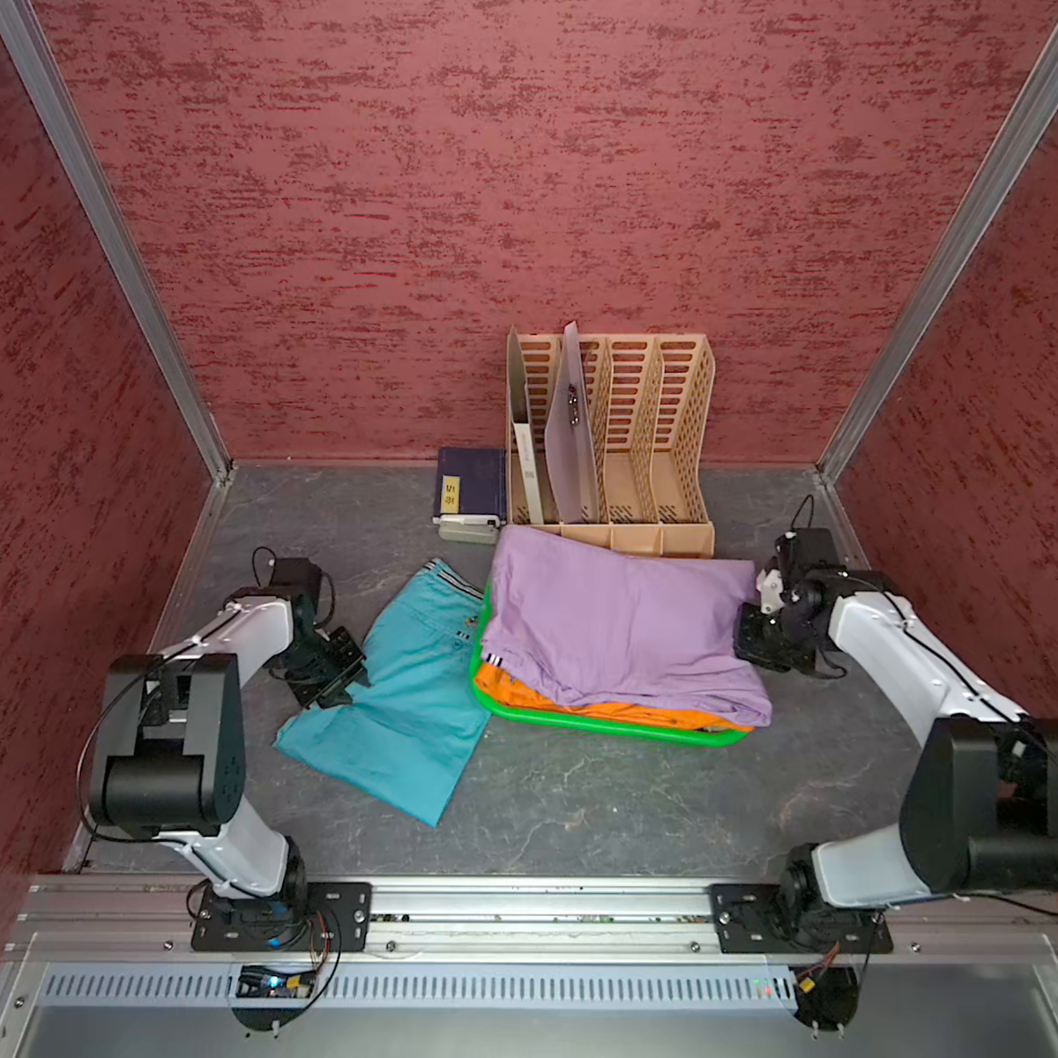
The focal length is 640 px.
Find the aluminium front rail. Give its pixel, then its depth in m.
(986, 967), 0.773 m
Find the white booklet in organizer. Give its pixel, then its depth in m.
(528, 470), 0.926 m
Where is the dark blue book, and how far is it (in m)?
(474, 477), 1.218 m
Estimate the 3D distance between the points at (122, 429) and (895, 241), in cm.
117.2
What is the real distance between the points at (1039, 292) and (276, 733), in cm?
114.2
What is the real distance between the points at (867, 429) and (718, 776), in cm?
69.6
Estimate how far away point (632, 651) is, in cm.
87.1
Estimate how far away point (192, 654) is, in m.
0.519
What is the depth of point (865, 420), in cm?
115.3
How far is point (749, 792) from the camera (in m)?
0.856
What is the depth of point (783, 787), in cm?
86.1
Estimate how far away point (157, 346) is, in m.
1.030
